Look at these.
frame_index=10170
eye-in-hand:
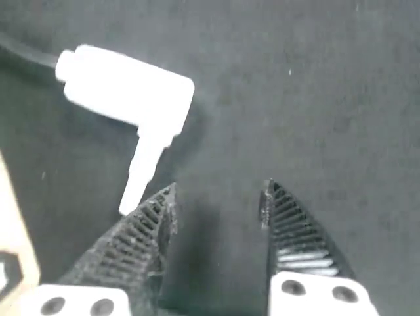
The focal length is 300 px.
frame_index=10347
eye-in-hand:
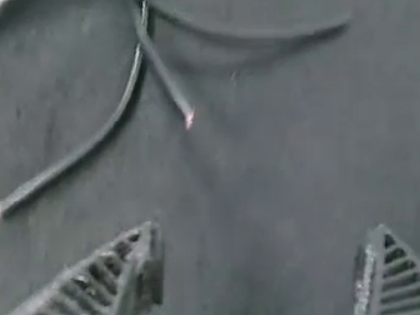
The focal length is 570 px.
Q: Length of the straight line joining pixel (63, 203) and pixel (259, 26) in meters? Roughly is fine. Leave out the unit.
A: 0.09
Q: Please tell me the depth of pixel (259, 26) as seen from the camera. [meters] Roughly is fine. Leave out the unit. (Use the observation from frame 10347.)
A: 0.20
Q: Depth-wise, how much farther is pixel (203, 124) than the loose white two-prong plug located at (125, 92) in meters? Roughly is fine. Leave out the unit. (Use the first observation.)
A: 0.02
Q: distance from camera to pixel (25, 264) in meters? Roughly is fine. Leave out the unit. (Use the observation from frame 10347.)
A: 0.16
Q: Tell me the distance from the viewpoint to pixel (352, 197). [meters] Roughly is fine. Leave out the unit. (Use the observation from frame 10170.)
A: 0.16
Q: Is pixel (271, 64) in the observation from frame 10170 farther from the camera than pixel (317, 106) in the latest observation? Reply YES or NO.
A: NO
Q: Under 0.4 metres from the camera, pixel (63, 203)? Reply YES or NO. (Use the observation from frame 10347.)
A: YES
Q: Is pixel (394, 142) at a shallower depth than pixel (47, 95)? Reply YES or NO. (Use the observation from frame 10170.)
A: NO
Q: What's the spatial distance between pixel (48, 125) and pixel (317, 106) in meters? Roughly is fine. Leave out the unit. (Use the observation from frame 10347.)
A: 0.09
